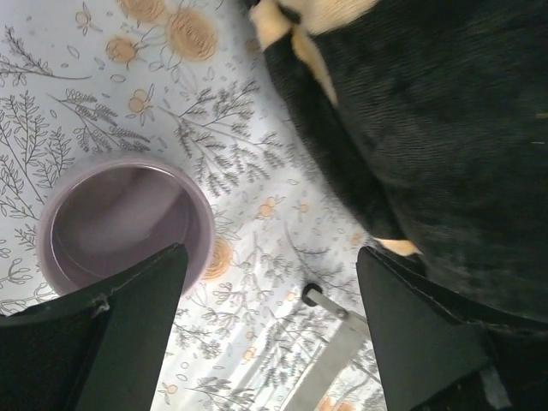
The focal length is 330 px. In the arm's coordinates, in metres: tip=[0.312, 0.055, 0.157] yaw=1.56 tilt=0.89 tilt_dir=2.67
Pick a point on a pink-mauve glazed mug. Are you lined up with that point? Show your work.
Pink-mauve glazed mug: at (121, 205)
Going straight down, the gripper lands at: (190, 217)
Offset right in the picture ≈ -0.048 m
Offset up in the picture ≈ 0.009 m
Picture right, in the arm's axes = (cos(yaw), sin(yaw)) = (cos(1.56), sin(1.56)) = (0.011, 1.000)
Picture up, in the arm's axes = (-sin(yaw), cos(yaw)) = (-1.000, 0.011)
Move = offset right · picture right + offset up · picture up = -0.048 · (0.011, 1.000) + 0.009 · (-1.000, 0.011) = (-0.010, -0.048) m
New position = tip + move = (0.312, 0.055) + (-0.010, -0.048) = (0.302, 0.007) m
Length of the move = √((-0.010)² + (-0.048)²) = 0.049 m
Lined up (within 0.02 m)? 0.049 ≥ 0.02, so no
